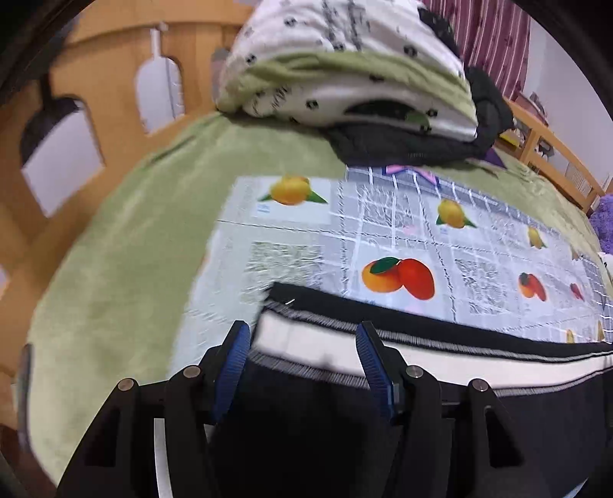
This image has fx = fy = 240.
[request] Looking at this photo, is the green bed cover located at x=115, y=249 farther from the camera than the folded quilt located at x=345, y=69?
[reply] No
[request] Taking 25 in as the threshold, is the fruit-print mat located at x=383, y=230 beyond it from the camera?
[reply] No
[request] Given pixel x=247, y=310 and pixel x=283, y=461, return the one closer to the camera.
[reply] Of pixel x=247, y=310 and pixel x=283, y=461, the one in front from the camera's view is pixel x=283, y=461.
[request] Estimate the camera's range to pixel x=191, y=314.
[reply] From the lens, pixel x=191, y=314 is about 7.6 in away.
